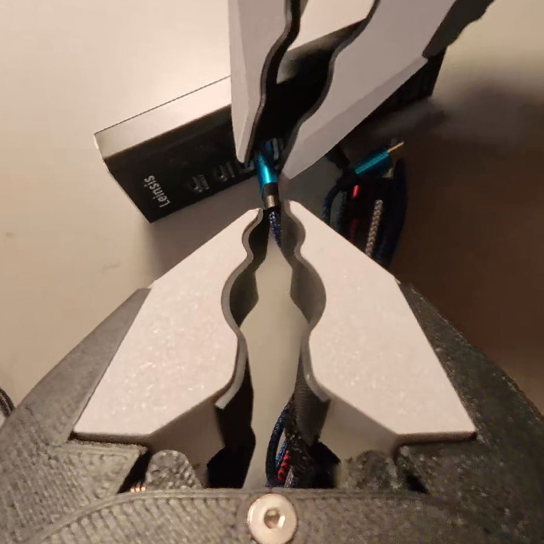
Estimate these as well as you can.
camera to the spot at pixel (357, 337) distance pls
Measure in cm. Approximately 8.3 cm
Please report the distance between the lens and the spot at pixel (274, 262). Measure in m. Approximately 0.189 m
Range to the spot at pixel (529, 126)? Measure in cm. Approximately 20.2 cm
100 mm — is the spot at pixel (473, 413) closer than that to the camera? Yep
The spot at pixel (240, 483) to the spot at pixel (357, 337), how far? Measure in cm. Approximately 10.4 cm
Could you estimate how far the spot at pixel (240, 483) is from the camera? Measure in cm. Approximately 15.6 cm
